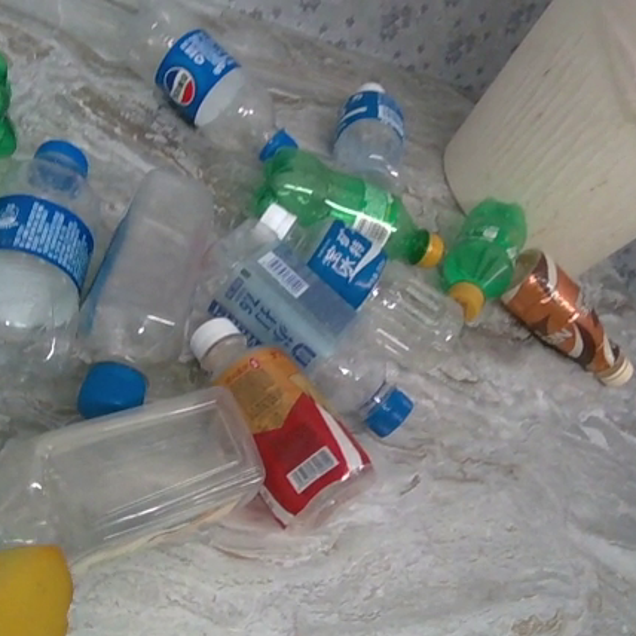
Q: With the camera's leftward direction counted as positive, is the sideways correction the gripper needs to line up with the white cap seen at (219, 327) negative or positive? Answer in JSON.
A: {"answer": "positive"}
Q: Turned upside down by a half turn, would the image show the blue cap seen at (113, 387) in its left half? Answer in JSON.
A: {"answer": "no"}
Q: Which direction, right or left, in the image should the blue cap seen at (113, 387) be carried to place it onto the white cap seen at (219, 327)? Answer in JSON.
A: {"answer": "right"}
